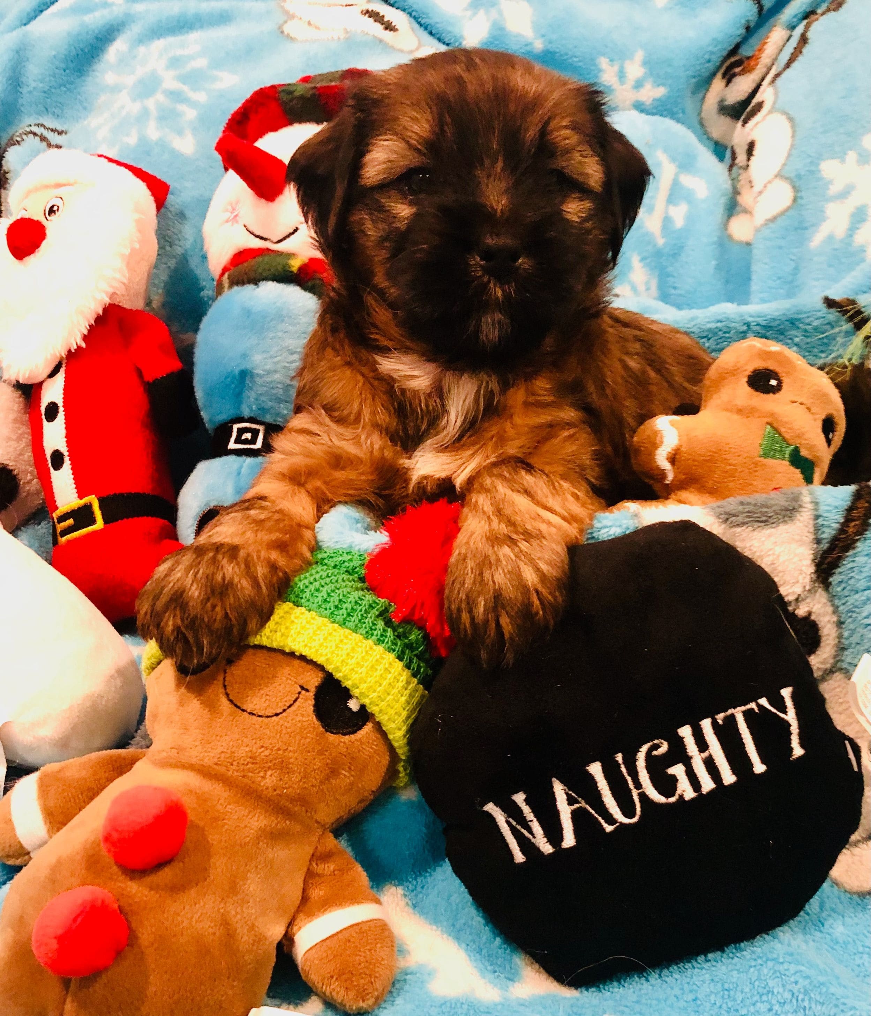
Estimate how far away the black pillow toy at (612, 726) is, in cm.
33.4
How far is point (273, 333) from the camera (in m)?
0.548
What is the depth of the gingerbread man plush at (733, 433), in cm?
42.2
